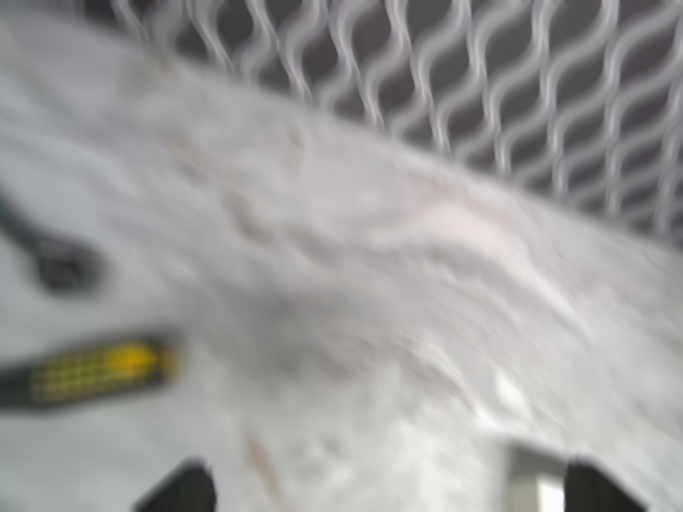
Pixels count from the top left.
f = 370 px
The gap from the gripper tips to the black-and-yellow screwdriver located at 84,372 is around 183 mm.
